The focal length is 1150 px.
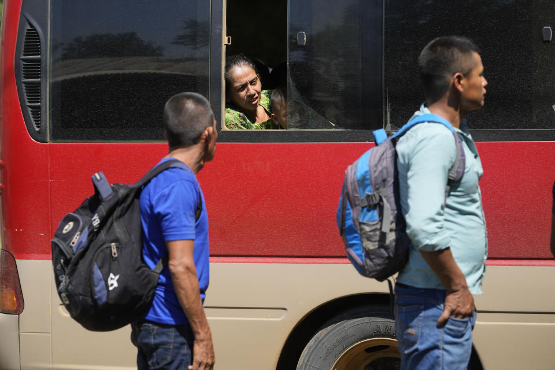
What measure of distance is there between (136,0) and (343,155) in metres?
1.46

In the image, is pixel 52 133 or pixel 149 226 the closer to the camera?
pixel 149 226

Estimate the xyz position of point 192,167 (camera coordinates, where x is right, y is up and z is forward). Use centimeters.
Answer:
(-32, 7, 438)

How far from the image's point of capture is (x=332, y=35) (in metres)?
6.26

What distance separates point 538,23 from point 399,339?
2477 millimetres

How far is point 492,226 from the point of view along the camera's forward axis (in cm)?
603

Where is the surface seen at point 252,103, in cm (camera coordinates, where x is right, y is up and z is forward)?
(-16, 53, 739)

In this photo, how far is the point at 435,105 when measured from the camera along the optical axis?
4.11 metres

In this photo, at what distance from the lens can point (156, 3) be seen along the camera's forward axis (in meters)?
6.39

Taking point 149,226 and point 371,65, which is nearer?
point 149,226

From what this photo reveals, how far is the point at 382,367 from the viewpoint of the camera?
6.66 m

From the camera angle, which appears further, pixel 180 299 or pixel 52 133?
pixel 52 133

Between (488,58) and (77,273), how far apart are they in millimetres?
2869

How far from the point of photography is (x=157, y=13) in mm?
6379

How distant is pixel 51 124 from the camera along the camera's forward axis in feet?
21.3

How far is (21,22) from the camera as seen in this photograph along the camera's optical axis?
655cm

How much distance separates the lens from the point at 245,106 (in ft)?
24.1

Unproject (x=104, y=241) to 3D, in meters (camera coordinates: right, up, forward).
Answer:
(-0.62, -0.20, 4.10)

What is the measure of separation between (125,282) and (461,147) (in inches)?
49.6

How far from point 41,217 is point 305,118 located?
5.24 ft

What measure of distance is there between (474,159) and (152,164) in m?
2.72
